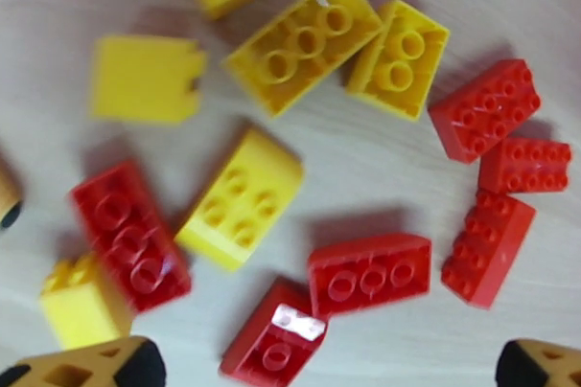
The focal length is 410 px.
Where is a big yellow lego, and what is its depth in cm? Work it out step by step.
Pixel: (258, 182)
Endpoints: (206, 256), (282, 148)
Size in the image = √((282 − 206)² + (256 − 148)²) = 132 px
Actual size ≈ 5.9 cm
Depth = focal length × actual size / size in the image = 410 × 5.9 / 132 = 18.3 cm
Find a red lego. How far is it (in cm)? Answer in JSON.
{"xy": [493, 104], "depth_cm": 19.3}
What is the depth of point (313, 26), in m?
0.16
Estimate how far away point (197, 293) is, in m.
0.19
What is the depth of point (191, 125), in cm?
17.3
